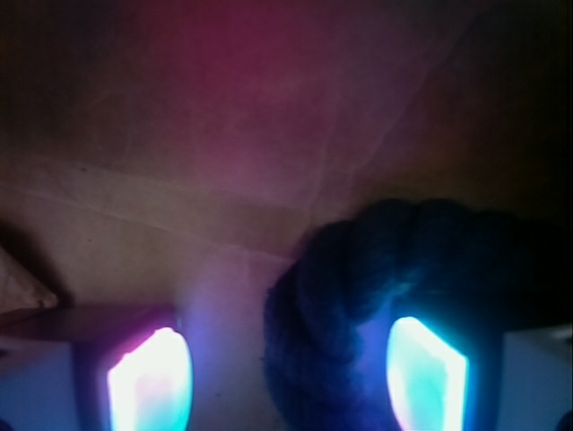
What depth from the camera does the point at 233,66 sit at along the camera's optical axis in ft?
0.300

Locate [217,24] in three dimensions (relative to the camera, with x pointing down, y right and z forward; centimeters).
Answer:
(-6.0, -1.7, 8.8)

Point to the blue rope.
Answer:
[359,296]

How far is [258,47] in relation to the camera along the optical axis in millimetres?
89

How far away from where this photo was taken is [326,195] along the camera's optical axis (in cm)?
9.9

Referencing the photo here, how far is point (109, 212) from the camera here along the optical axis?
10.3 cm

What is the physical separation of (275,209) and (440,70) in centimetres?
6.9

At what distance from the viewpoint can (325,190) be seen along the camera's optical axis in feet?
0.325

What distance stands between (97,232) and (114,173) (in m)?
0.022

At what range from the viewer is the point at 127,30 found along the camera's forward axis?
0.090 m

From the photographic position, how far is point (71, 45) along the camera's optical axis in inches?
3.61

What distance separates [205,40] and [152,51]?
18 mm

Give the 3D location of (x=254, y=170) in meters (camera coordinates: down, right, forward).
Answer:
(-0.017, -0.006, 0.099)

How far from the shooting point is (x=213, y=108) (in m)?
0.096

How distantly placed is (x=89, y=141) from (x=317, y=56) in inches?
3.24
